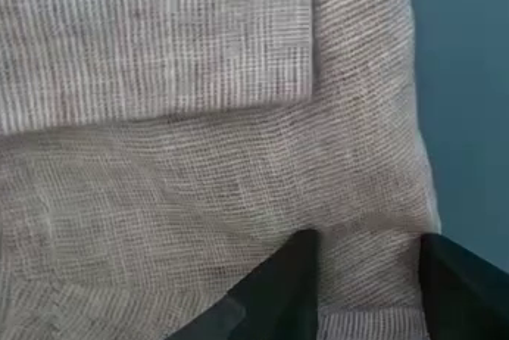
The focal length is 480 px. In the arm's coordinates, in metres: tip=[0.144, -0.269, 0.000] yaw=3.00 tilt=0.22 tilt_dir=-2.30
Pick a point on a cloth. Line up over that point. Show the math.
Cloth: pixel (133, 91)
Spot straight below the gripper: (368, 258)
Offset right in the image ≈ -0.048 m
Offset up in the image ≈ 0.038 m
Image right, in the arm's axes = (cos(yaw), sin(yaw)) = (cos(3.00), sin(3.00)) = (-0.990, 0.141)
Image up, in the arm's axes = (-sin(yaw), cos(yaw)) = (-0.141, -0.990)
Move = offset right × image right + offset up × image up = -0.048 × (-0.990, 0.141) + 0.038 × (-0.141, -0.990) = (0.042, -0.044) m
Goal = tip + move = (0.144, -0.269) + (0.042, -0.044) = (0.186, -0.313) m
Distance to move = √(0.042² + (-0.044)²) = 0.061 m
Lined up already (within 0.02 m)? 0.061 ≥ 0.02, so no
